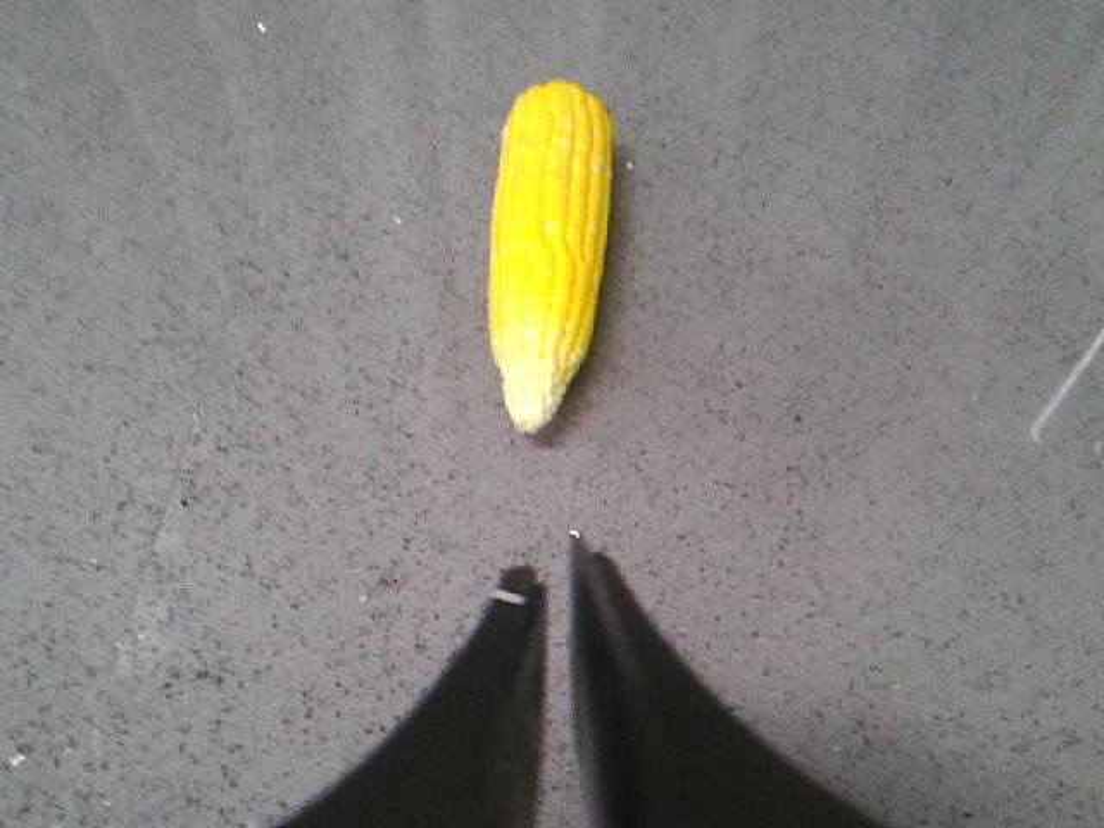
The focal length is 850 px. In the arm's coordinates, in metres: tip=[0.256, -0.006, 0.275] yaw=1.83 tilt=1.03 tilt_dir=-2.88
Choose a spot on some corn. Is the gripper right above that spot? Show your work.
Corn: at (549, 219)
Going straight down, the gripper lands at: (568, 627)
Gap right in the picture ≈ -0.003 m
Gap up in the picture ≈ 0.221 m
Picture right, in the arm's axes = (cos(yaw), sin(yaw)) = (cos(1.83), sin(1.83)) = (-0.256, 0.967)
Picture up, in the arm's axes = (-sin(yaw), cos(yaw)) = (-0.967, -0.256)
Move = gap right · picture right + gap up · picture up = -0.003 · (-0.256, 0.967) + 0.221 · (-0.967, -0.256) = (-0.213, -0.059) m
Goal = tip + move = (0.256, -0.006) + (-0.213, -0.059) = (0.043, -0.065) m
Length of the move = √((-0.213)² + (-0.059)²) = 0.221 m
Lined up (within 0.02 m)? 0.221 ≥ 0.02, so no
